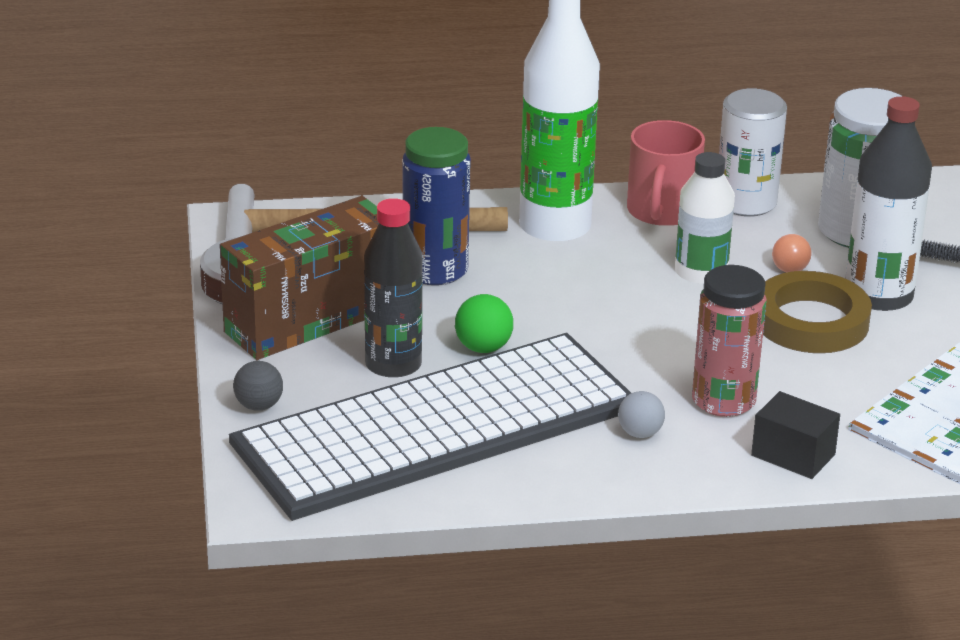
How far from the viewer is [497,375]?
7.247ft

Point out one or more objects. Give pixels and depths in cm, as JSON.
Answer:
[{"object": "jar", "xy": [439, 200], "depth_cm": 231.1}, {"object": "ball", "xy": [484, 323], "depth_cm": 223.4}]

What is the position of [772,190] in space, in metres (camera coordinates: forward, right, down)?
(2.488, 0.309, -0.137)

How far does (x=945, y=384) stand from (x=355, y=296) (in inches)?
22.45

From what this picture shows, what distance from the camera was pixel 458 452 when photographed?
6.924 ft

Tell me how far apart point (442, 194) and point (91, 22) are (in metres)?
2.24

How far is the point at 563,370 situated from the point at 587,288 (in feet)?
0.58

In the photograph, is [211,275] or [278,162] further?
[278,162]

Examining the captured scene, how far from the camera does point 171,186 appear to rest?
12.746 feet

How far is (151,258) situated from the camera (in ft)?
12.12

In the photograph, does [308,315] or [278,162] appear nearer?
[308,315]

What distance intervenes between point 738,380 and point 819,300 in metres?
0.23

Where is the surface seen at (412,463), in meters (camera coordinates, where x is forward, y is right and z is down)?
(2.094, -0.060, 0.127)

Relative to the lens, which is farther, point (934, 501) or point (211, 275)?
point (211, 275)

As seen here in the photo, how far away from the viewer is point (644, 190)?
2.47 m

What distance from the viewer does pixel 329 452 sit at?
2107 mm

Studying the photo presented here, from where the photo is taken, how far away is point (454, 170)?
2301 mm

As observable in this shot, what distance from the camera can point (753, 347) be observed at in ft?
7.05
